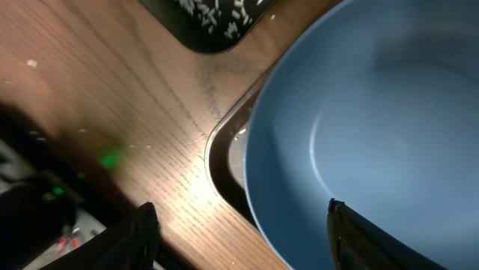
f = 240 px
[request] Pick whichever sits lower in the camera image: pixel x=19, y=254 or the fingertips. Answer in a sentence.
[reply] Pixel x=19, y=254 is lower in the camera image.
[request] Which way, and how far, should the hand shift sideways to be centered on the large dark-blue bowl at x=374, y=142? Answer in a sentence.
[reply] The lateral offset of the large dark-blue bowl at x=374, y=142 from the gripper fingertips is 10.0 centimetres to the right.
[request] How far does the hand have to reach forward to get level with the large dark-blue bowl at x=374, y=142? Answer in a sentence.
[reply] The large dark-blue bowl at x=374, y=142 lies ahead of the gripper tips, along the gripper axis, by 8.7 centimetres.
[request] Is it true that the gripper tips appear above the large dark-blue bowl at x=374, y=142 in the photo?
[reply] No.
